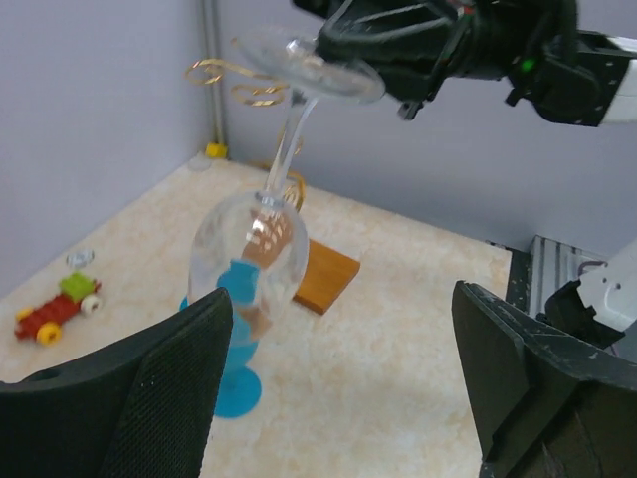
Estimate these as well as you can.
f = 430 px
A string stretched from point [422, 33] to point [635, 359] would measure 66.5 cm.
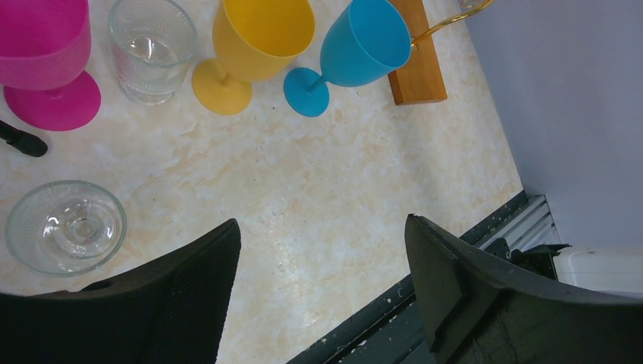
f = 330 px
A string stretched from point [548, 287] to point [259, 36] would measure 33.7 cm.
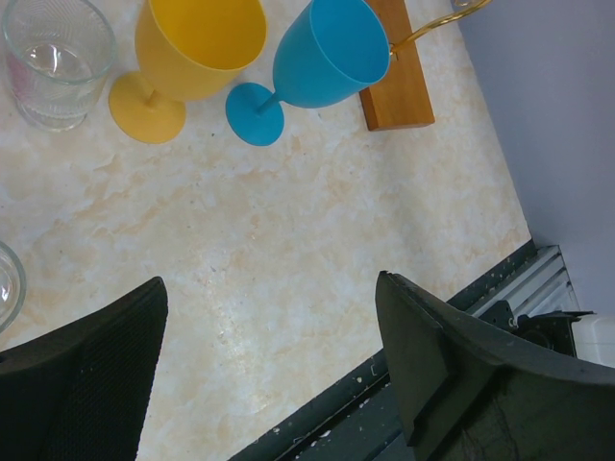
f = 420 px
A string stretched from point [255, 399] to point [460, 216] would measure 42.4 cm.
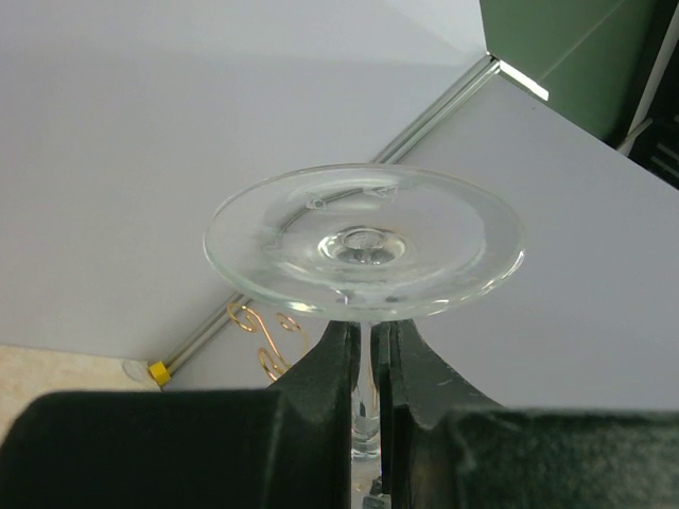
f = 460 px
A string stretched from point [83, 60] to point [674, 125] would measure 276.1 cm.
